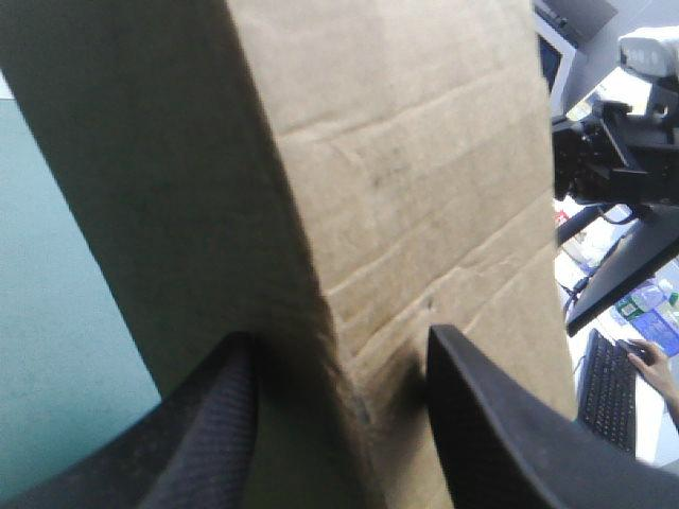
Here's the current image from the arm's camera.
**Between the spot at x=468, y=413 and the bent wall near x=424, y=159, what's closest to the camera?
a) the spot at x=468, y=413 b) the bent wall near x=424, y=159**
a

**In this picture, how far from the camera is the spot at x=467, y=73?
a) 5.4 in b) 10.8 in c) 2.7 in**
a

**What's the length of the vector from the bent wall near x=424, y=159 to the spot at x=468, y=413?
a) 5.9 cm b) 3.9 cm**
a

